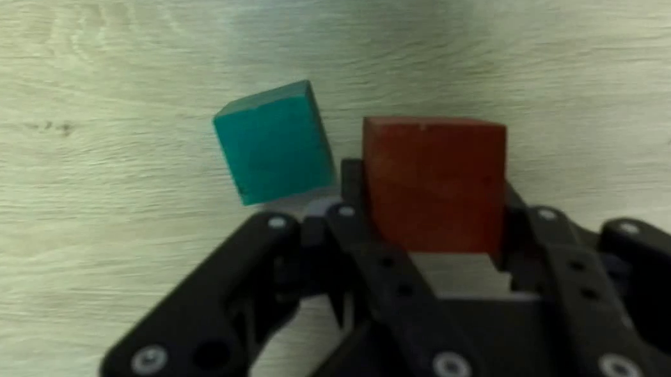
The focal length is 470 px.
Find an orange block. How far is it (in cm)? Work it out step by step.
Position in the image: (432, 157)
Endpoints: (366, 182), (504, 187)
Apparent span = √((504 - 366)² + (187 - 182)²) = 138 px
True span ≈ 4.0 cm
Distance from the camera = focal length · true span / apparent span = 470 · 4.0 / 138 = 13.6 cm
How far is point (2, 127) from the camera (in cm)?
28.7
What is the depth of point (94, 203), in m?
0.302
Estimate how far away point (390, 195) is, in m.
0.137
